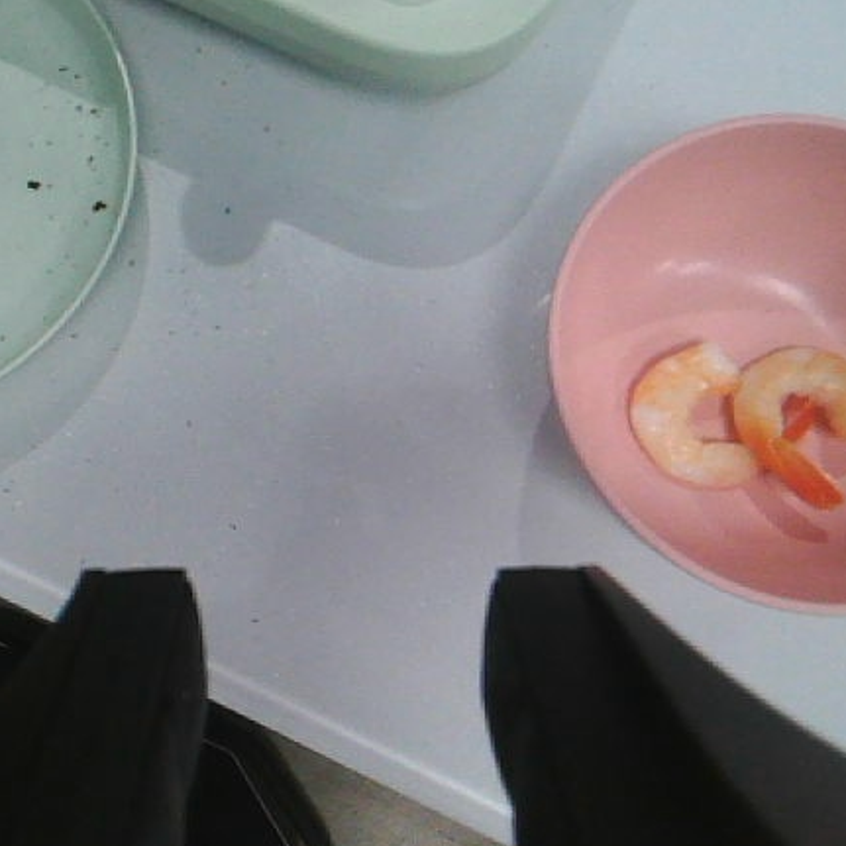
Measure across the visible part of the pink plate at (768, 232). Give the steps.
Real size ≈ 13.2 cm
Edges: (751, 118), (751, 597)
Size in pixels = 597 - 118 = 479 px
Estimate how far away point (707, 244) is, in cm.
30.4
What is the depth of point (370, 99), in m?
0.34
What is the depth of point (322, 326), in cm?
32.2
